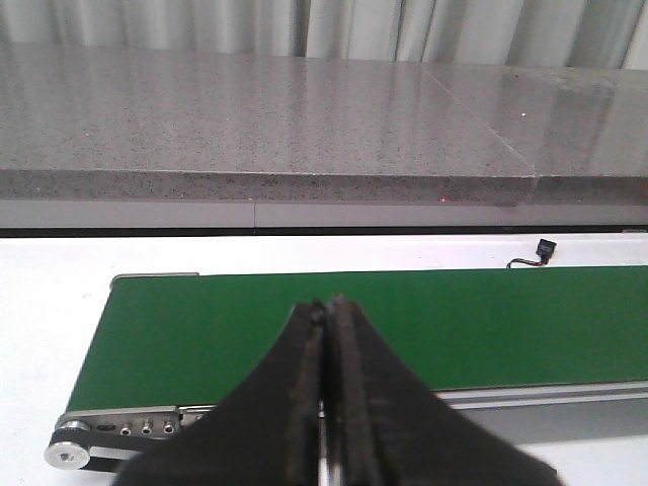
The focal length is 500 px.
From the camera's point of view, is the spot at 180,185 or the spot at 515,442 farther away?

The spot at 180,185.

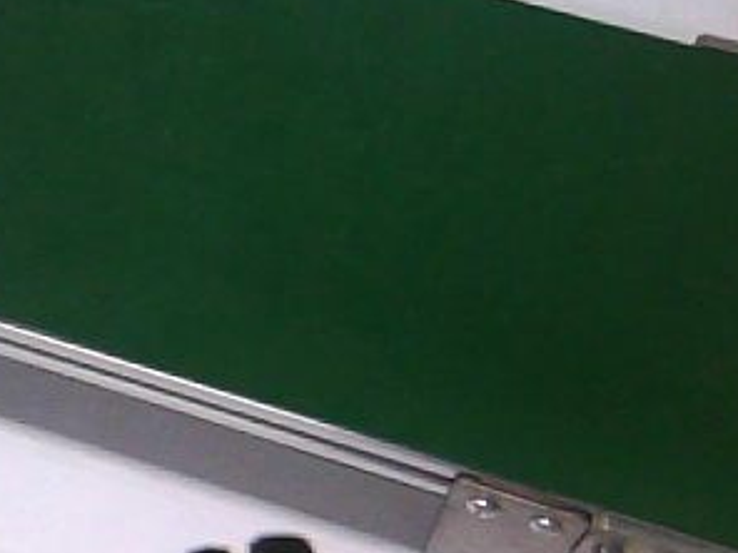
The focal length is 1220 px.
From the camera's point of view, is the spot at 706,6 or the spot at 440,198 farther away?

The spot at 706,6.

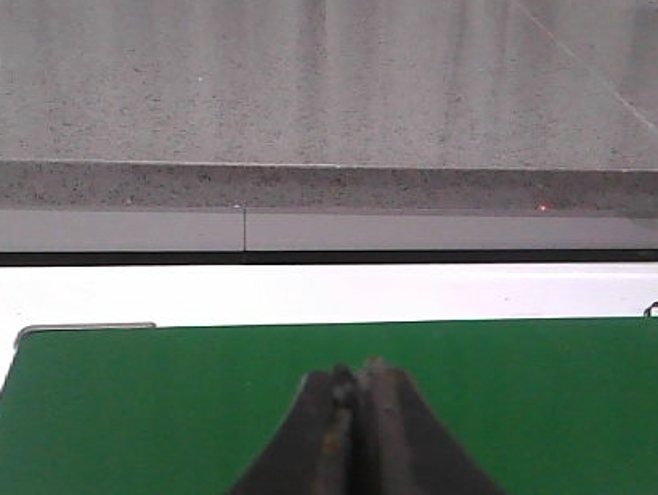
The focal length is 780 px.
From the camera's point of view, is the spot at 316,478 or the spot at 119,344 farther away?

The spot at 119,344.

